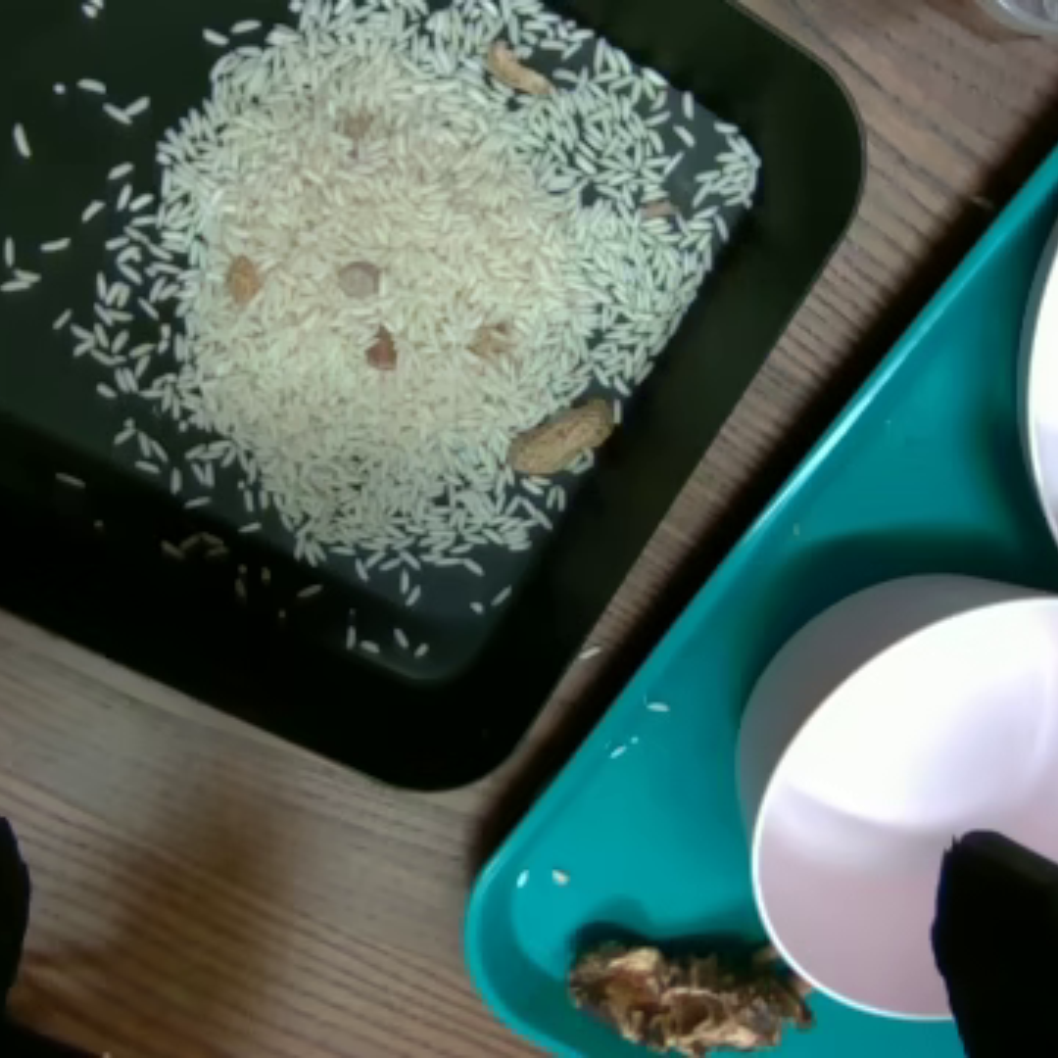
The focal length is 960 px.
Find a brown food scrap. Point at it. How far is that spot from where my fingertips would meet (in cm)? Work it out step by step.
Where the fingertips would meet: at (475, 869), depth ≈ 9.5 cm
Brown food scrap: at (577, 430), depth ≈ 24.1 cm
Forward = object depth - fingertip depth = 24.1 - 9.5 = 14.6 cm
Right of the fingertips ≈ 2.4 cm
Down from the fingertips ≈ -5.9 cm
Straight-line distance = √(forward² + right² + down²) = √(14.6² + 2.4² + (-5.9)²) = 15.9 cm
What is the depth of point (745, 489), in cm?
25.6
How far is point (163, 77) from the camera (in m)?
0.22
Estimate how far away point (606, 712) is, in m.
0.26
